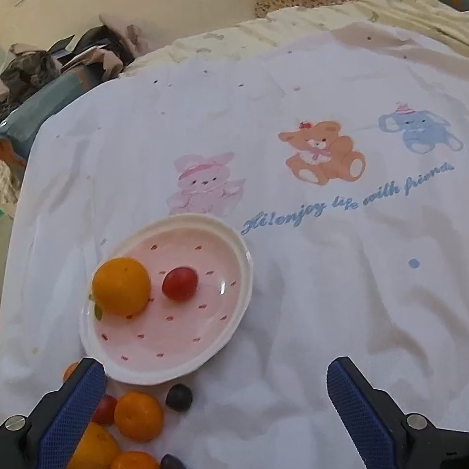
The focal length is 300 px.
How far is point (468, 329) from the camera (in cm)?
17.8
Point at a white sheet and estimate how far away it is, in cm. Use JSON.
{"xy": [464, 288], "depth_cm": 19.3}
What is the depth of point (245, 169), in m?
0.38
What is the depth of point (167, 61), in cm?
73.7
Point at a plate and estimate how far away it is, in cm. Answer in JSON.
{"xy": [159, 345], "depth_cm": 28.9}
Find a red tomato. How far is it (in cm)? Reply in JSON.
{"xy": [180, 283], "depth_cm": 29.4}
